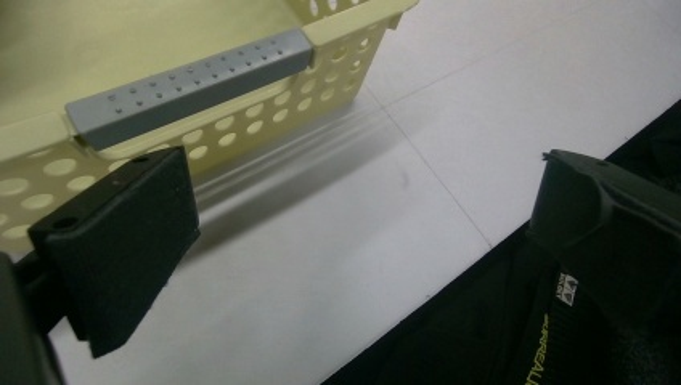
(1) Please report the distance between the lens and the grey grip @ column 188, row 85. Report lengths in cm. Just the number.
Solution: 11.1
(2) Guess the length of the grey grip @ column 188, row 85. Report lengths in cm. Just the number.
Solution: 8.0
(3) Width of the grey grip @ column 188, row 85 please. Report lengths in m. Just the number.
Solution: 0.015
